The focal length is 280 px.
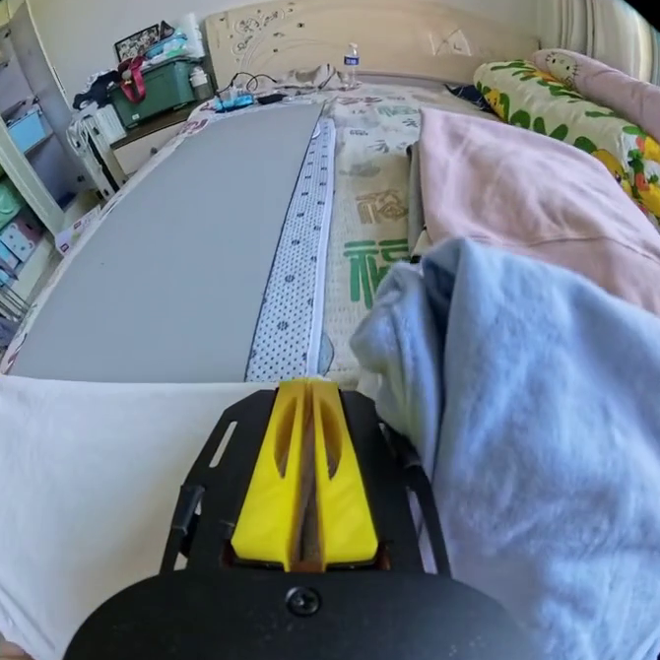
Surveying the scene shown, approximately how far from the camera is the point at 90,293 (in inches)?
15.06

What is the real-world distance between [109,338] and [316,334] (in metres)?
0.281

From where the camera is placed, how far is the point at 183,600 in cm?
3.1

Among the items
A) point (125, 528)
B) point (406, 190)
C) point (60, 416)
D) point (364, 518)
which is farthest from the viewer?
point (406, 190)

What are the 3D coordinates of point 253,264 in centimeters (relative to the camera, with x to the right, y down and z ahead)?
(-9.7, -8.7, 35.2)

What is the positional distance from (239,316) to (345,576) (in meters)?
0.288

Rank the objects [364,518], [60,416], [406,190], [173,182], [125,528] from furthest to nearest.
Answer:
[173,182] → [406,190] → [60,416] → [125,528] → [364,518]

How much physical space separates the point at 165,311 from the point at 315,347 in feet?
0.658

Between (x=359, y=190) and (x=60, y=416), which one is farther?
(x=359, y=190)

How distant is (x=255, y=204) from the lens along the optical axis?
1.502 feet

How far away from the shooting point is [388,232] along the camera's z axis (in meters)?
0.399

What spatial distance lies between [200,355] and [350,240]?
254 millimetres

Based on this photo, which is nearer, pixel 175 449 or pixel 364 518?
pixel 364 518

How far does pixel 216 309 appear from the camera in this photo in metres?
0.310

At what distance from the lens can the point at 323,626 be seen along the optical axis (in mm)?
30

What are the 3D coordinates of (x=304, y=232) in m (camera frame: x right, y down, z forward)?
(-0.035, -0.143, 0.402)

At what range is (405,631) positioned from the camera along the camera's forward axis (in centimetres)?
2.9

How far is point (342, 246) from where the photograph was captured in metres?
0.388

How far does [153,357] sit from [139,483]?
0.141 meters

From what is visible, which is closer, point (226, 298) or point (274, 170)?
point (226, 298)

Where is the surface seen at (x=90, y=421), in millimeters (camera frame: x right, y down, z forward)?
(-277, 90, 234)

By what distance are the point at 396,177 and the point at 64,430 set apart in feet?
2.138

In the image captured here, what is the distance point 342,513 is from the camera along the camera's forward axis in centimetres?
5.9
